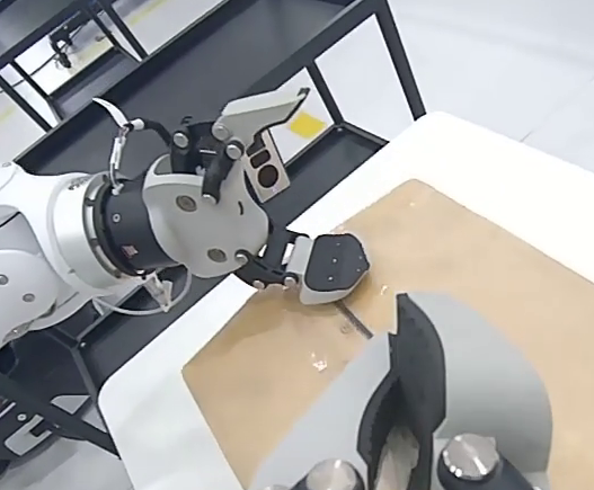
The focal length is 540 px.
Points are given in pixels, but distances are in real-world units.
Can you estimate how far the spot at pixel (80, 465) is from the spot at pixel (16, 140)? I get 2.089m.
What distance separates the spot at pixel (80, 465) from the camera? Depth: 1.528m.
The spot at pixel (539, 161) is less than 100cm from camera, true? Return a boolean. True
